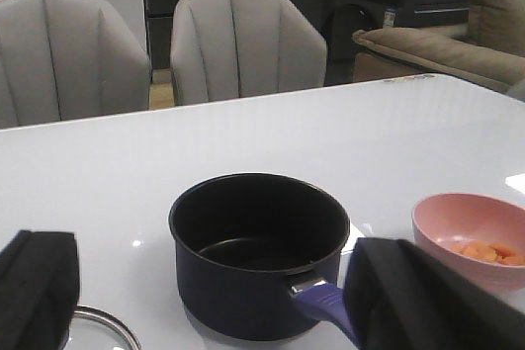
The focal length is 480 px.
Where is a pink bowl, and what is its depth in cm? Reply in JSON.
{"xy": [447, 218], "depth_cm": 55.1}
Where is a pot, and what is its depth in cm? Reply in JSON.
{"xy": [260, 238], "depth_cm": 55.3}
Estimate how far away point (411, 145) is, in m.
0.802
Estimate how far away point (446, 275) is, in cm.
8.5
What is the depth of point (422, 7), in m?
1.978
